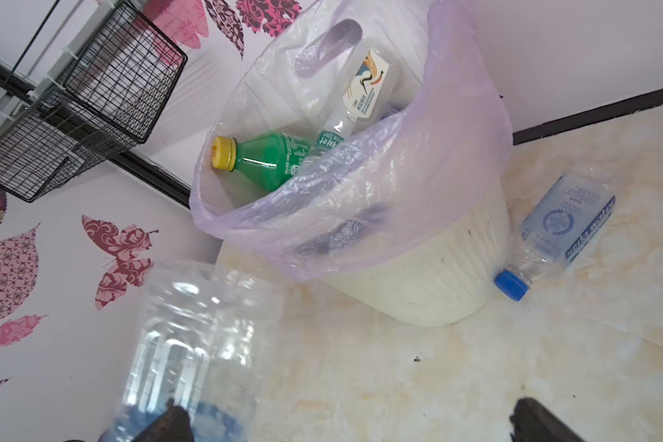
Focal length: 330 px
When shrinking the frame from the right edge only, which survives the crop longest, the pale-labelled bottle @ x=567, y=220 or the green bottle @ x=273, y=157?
the green bottle
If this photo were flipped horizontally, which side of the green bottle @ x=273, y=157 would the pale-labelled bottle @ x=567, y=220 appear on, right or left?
left
